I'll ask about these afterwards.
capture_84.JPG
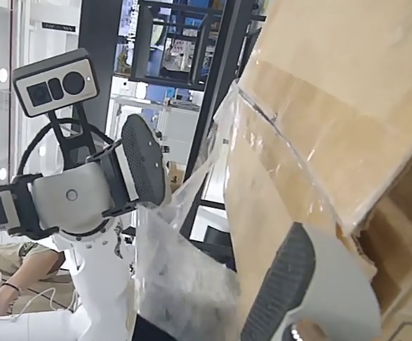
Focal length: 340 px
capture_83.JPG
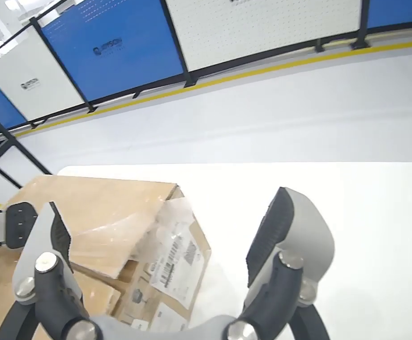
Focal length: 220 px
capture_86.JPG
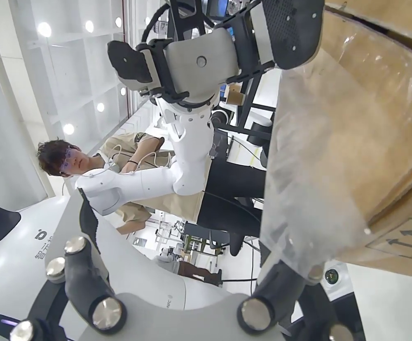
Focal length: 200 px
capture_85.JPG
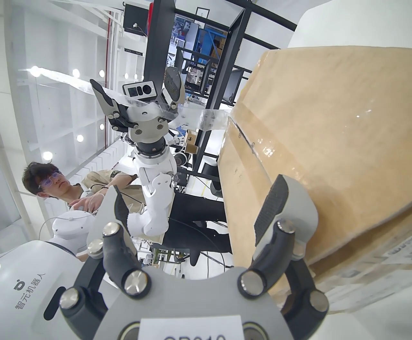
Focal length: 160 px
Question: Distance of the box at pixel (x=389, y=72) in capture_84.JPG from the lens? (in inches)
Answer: About 5.1 inches.

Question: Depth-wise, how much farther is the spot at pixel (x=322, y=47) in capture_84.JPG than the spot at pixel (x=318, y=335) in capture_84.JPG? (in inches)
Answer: About 4.9 inches.

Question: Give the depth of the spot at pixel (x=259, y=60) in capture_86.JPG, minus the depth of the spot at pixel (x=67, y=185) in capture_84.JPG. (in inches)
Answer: -3.1 inches.

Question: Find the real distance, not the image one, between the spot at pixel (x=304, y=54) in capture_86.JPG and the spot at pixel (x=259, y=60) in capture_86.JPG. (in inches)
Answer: About 1.5 inches.

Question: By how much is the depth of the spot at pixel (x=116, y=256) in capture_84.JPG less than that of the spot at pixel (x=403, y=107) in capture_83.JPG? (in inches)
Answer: 35.0 inches.

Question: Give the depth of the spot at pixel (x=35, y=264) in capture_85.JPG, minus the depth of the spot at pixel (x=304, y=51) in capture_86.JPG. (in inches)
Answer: 7.5 inches.

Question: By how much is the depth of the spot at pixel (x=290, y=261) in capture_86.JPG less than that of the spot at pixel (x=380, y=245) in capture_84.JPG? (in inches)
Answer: 2.3 inches.

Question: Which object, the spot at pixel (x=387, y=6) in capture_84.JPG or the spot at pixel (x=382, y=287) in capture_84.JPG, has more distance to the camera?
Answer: The spot at pixel (x=387, y=6) in capture_84.JPG.

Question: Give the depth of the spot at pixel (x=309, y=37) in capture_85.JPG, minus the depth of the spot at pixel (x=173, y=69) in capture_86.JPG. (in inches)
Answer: 8.3 inches.

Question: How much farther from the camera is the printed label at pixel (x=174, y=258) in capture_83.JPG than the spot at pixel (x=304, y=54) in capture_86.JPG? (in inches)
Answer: 4.7 inches.

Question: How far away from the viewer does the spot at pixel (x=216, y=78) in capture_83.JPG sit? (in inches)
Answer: About 92.4 inches.

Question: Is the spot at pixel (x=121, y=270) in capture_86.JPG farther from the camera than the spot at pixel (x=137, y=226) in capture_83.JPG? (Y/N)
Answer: Y.

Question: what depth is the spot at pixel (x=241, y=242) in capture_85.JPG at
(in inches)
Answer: About 7.4 inches.

